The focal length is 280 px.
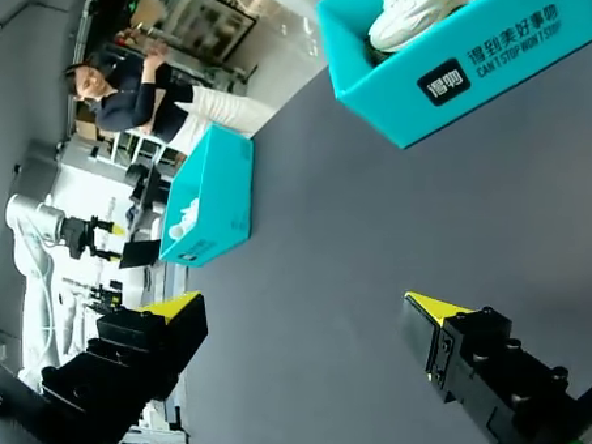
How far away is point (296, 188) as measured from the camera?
1.819 feet

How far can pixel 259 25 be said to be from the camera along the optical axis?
3.967 metres

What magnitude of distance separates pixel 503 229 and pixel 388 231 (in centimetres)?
15.9

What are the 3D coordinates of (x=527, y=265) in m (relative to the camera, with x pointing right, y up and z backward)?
(0.236, -0.052, -0.206)

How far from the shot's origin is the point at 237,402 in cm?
55.1

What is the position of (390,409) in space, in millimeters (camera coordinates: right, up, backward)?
(119, -249, -284)

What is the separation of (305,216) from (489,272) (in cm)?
33.8

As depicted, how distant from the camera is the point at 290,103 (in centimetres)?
66.3

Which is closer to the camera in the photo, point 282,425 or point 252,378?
point 282,425

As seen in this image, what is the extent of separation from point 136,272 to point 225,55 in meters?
4.558

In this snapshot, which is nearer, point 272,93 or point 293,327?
point 293,327

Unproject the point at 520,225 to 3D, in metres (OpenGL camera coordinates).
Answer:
(0.237, -0.010, -0.220)

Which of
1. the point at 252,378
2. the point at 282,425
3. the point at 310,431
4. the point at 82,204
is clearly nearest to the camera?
the point at 310,431

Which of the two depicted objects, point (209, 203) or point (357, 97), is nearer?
point (357, 97)

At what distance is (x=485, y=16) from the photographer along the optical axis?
0.160m

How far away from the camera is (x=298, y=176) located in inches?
21.82

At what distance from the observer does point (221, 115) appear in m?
1.264

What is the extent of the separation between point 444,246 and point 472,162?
108mm

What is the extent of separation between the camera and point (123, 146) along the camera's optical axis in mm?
4053

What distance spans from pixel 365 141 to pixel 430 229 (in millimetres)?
193

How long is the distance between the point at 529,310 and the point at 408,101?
0.272 m

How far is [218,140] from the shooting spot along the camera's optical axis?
27.12 inches

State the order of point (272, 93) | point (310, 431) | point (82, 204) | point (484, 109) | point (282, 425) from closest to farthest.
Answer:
point (484, 109), point (310, 431), point (282, 425), point (272, 93), point (82, 204)
